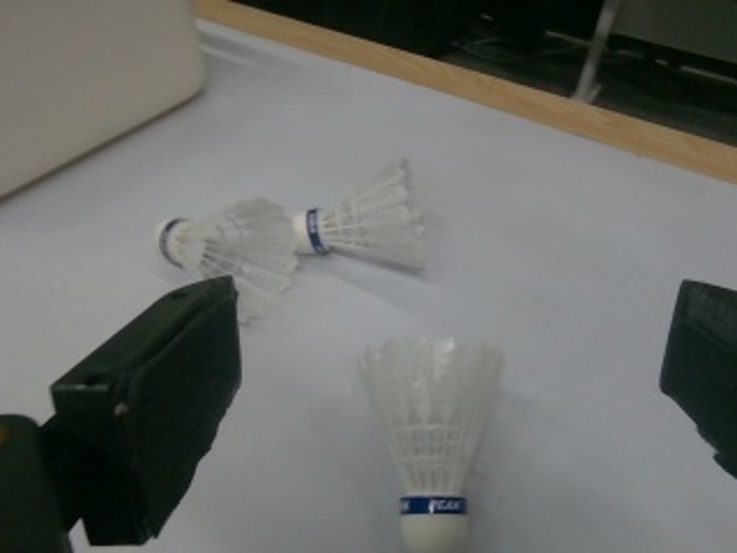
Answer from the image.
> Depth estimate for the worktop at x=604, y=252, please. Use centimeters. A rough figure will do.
It's roughly 31 centimeters from the lens.
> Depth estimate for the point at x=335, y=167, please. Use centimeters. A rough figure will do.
It's roughly 37 centimeters from the lens.
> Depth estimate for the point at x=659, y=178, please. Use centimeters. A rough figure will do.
It's roughly 36 centimeters from the lens.
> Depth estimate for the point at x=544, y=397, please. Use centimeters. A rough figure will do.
It's roughly 24 centimeters from the lens.
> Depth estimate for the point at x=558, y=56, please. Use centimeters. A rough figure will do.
It's roughly 186 centimeters from the lens.
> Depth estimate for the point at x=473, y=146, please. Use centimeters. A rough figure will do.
It's roughly 39 centimeters from the lens.
